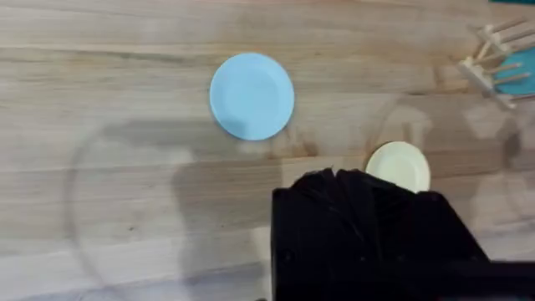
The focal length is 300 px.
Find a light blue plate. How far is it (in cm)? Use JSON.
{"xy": [252, 88], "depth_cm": 40.9}
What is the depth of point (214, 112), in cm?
39.4
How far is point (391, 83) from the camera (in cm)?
47.0
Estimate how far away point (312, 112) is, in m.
0.44
